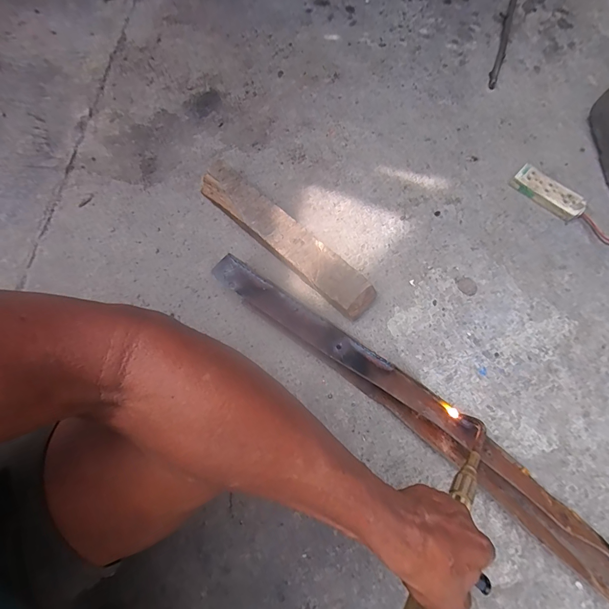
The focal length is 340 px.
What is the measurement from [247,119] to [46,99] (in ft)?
1.407

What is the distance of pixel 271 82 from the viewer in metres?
0.784

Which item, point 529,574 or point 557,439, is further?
point 557,439

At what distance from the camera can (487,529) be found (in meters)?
0.511

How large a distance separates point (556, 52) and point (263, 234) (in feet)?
2.741

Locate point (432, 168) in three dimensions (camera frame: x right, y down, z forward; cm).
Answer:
(26.6, -28.3, 71.3)

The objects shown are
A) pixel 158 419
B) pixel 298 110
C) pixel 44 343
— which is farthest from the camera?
pixel 298 110

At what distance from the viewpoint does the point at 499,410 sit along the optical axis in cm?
56.4

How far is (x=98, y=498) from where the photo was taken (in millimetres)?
242

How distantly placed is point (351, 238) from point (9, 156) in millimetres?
710

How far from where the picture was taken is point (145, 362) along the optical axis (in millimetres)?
191

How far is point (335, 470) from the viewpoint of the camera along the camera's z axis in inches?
9.00

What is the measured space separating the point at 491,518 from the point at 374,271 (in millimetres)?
433

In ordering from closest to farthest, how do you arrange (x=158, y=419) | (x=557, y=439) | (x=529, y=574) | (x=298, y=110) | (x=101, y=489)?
1. (x=158, y=419)
2. (x=101, y=489)
3. (x=529, y=574)
4. (x=557, y=439)
5. (x=298, y=110)

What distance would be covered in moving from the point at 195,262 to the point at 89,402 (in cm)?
48.9

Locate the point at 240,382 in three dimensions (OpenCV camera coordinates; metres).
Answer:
(-0.040, 0.048, 0.212)

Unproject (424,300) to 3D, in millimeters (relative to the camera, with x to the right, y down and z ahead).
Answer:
(220, -8, 625)

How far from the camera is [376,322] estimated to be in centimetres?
61.5

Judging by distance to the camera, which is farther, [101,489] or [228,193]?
[228,193]

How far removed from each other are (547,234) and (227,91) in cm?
74.1

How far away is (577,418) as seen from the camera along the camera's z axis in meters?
0.560

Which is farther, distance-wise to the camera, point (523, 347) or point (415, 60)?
point (415, 60)

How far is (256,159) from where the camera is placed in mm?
718
